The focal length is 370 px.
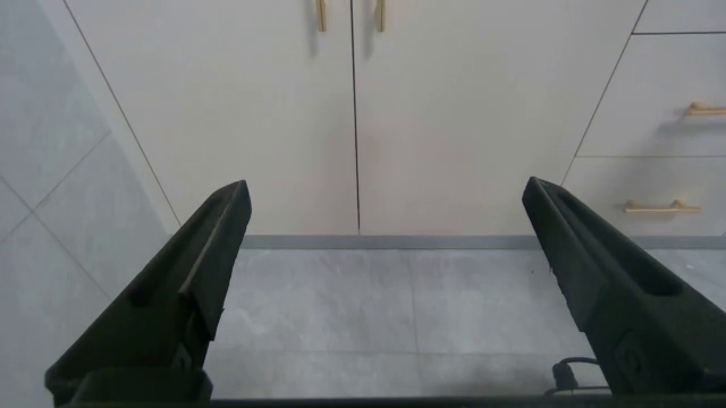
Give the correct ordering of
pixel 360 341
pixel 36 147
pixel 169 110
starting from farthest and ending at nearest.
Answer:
1. pixel 360 341
2. pixel 169 110
3. pixel 36 147

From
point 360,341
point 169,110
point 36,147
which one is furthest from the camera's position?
point 360,341

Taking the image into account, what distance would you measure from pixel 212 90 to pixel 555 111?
599mm

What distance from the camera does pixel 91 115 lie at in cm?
60.6

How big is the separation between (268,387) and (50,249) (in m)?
0.474

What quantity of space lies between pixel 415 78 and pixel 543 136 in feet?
0.913

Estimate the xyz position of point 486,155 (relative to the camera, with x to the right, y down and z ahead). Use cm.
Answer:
(23.9, -9.9, 71.8)

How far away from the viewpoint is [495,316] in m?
0.865

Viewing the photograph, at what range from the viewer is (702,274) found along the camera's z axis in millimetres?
937

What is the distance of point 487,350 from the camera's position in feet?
2.666

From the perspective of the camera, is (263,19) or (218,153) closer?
(263,19)

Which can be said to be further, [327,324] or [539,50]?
[327,324]

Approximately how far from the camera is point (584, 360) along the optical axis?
0.789m

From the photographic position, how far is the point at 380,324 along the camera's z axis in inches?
33.61

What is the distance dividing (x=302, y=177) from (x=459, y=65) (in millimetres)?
366

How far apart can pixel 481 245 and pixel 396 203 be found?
12.91 inches

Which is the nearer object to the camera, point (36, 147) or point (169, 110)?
point (36, 147)

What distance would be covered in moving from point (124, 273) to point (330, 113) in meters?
0.500

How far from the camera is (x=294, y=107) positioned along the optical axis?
25.08 inches

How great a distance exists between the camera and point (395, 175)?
2.465 ft

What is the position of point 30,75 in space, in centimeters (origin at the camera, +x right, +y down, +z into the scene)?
(-46.2, -18.0, 49.4)

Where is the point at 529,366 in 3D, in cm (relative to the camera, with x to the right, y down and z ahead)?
(36.1, 35.3, 79.1)

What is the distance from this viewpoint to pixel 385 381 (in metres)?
0.770
